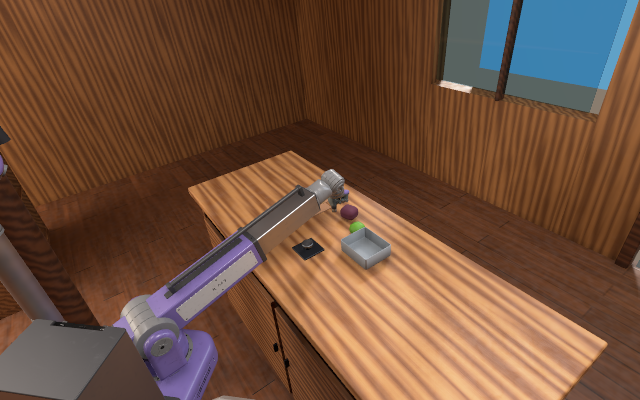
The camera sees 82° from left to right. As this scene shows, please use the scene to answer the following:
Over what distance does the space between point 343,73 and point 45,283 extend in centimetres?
335.4

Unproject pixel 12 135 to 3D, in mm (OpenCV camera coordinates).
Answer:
(-2722, -571, 3241)

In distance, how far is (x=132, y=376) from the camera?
768 millimetres

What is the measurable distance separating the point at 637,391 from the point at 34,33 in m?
4.679

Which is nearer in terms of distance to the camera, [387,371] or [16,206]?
[387,371]

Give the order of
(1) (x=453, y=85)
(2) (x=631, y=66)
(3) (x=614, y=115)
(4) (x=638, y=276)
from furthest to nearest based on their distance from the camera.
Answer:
(1) (x=453, y=85), (4) (x=638, y=276), (3) (x=614, y=115), (2) (x=631, y=66)

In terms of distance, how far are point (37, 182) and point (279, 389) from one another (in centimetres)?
319.1

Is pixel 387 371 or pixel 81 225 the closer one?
pixel 387 371

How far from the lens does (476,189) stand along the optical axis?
3107 millimetres

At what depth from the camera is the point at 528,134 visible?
2564mm

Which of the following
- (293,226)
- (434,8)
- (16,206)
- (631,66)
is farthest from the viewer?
(434,8)

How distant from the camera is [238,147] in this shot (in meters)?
4.374

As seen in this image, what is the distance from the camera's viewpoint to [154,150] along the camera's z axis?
157.56 inches

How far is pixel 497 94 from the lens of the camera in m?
2.599

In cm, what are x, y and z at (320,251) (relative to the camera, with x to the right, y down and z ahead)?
(0.2, 18.8, 133.9)

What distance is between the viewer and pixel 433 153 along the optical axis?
3.354 meters

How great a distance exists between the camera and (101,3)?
3.220m

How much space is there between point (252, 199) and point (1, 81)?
288.7cm

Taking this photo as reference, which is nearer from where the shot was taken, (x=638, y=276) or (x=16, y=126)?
(x=638, y=276)

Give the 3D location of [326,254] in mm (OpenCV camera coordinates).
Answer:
(24, 198, 1333)

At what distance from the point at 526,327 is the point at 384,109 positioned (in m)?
2.938

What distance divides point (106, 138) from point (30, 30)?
41.34 inches

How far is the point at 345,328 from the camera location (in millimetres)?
1061
